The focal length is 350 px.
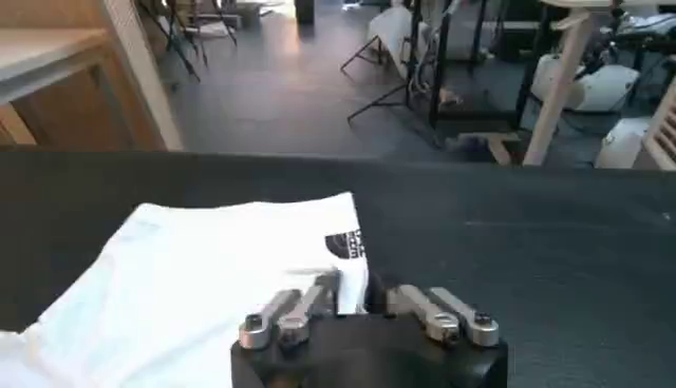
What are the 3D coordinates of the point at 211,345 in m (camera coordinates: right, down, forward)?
(-0.068, 0.077, 0.180)

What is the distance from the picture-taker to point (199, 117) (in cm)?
218.5

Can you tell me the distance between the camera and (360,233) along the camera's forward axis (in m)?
0.235

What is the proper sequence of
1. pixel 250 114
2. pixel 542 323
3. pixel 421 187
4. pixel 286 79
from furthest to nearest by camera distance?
pixel 286 79 > pixel 250 114 > pixel 421 187 > pixel 542 323

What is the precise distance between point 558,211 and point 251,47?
342.7 centimetres

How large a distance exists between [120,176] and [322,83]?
2355mm

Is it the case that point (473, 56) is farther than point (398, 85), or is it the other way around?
point (473, 56)

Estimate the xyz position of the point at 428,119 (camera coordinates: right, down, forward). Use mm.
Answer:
(515, -462, 2013)

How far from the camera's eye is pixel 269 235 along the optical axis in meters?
0.235

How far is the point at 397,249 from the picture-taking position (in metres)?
0.224

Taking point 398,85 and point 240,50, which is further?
point 240,50

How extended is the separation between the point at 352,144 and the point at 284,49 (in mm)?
1788

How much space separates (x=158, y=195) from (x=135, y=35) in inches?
30.60

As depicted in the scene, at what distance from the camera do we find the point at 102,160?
312 mm

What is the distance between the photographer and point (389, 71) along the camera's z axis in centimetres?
263.8

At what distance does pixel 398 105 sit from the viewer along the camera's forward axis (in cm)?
217.2

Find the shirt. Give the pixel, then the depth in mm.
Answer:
(212,274), 213 mm

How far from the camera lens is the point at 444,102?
216.6 centimetres
